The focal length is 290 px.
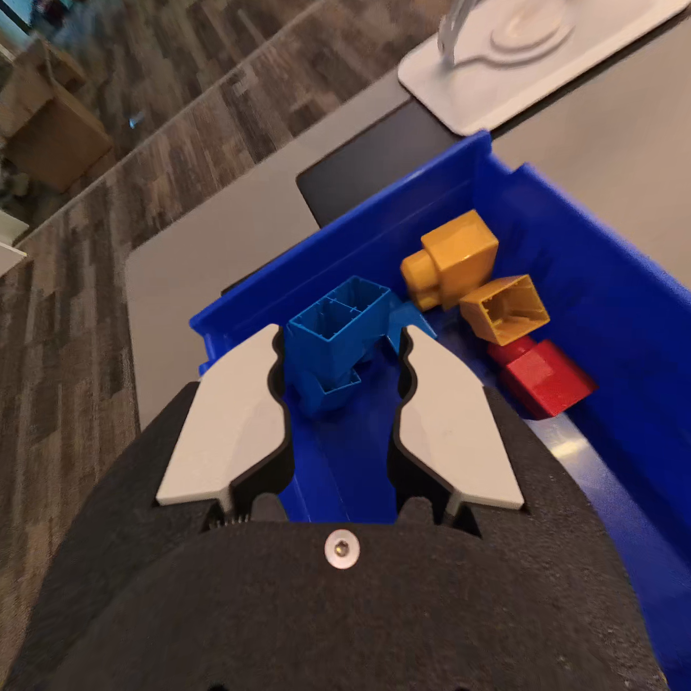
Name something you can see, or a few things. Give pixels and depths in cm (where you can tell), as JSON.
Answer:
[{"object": "light blue block", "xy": [336, 332]}, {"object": "red block", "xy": [542, 378], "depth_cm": 17.6}, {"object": "blue plastic bin", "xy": [617, 299], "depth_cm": 13.3}]

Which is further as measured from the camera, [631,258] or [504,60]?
[504,60]

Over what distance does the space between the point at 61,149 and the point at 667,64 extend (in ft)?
10.82

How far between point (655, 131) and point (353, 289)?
0.900 feet

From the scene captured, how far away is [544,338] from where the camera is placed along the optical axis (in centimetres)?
19.6

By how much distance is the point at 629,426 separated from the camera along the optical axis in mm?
162

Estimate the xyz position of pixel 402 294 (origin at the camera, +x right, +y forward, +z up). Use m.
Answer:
(0.050, 0.253, 0.044)

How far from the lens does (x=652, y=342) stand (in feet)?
0.42

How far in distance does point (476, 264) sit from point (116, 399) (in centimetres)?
170.9

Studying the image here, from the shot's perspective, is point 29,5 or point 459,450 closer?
point 459,450

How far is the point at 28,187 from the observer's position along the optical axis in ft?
8.54

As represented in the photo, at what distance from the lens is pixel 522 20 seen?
29.5 centimetres

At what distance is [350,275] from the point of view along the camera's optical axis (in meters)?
0.21

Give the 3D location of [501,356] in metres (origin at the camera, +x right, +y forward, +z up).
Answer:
(0.105, 0.195, -0.007)

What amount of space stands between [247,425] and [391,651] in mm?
53

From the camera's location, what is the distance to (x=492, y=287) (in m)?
0.19

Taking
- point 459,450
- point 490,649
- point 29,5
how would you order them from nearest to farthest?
point 490,649, point 459,450, point 29,5

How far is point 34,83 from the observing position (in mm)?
2041
